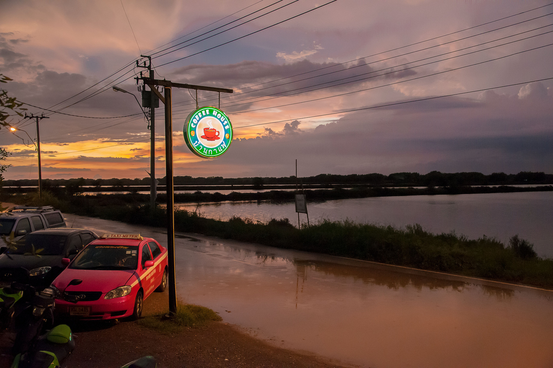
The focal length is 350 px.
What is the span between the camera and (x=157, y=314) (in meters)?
7.85

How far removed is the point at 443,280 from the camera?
12602 millimetres

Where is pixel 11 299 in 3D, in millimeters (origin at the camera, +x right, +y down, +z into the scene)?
(-4213, 1842, 5625)

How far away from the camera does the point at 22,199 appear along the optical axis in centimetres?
4588

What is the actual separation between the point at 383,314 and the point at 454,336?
164 centimetres

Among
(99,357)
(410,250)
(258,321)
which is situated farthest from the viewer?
(410,250)

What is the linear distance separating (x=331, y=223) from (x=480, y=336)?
14.0 meters

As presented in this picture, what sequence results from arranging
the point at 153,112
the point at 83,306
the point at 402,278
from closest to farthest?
1. the point at 83,306
2. the point at 402,278
3. the point at 153,112

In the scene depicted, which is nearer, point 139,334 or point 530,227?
point 139,334

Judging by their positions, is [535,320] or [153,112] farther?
[153,112]

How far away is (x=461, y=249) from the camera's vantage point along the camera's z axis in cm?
1598

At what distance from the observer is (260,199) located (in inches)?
3056

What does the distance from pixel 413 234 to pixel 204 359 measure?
16122mm

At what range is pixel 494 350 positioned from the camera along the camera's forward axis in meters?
6.70

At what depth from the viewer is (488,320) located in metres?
8.38

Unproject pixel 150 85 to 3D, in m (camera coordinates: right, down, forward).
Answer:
(-2.81, -2.19, 7.88)

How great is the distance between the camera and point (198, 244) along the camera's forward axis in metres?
19.6

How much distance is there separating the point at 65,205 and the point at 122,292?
4155cm

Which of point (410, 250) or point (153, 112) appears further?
point (153, 112)

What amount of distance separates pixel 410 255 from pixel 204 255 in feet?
30.3

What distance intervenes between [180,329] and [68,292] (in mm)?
2237

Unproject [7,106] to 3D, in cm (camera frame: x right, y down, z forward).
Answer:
(-232, -67, 305)

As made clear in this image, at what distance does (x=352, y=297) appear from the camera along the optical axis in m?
9.92
